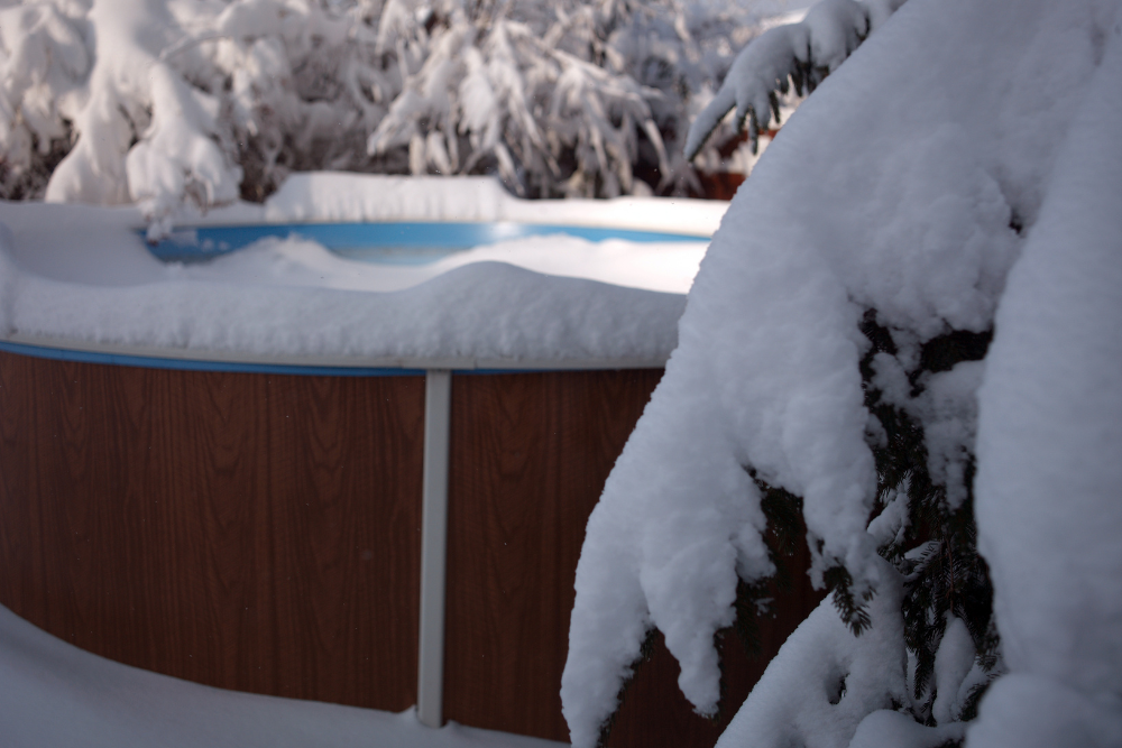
Q1. What's the minimum gripper opening that fits around the white vertical support post? Answer in meters. Number only.
A1. 0.07

Q2. Depth reading at the white vertical support post? Answer in meters. Number only.
A2. 2.59

Q3. Along whichever side is longest, how long is the white vertical support post? Answer in meters. Number only.
A3. 1.08

